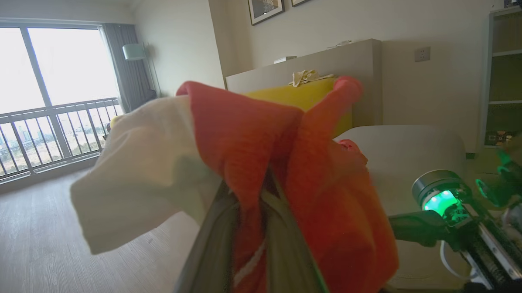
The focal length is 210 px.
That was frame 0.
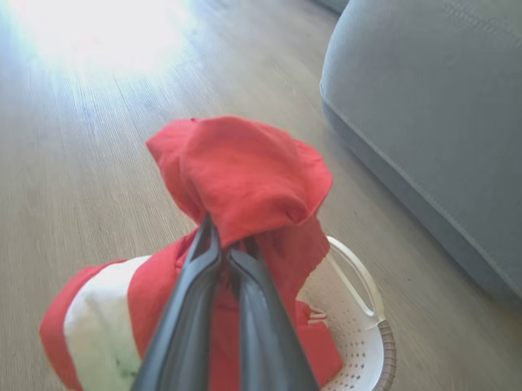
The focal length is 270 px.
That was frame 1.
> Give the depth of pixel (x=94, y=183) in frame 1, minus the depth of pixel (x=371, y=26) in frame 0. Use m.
-1.03
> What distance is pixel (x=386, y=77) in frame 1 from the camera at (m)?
0.43
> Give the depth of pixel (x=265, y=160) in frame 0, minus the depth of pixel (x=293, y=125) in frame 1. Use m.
-0.62
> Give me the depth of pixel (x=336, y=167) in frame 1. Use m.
0.64
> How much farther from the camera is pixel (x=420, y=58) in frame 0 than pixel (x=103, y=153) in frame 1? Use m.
0.83
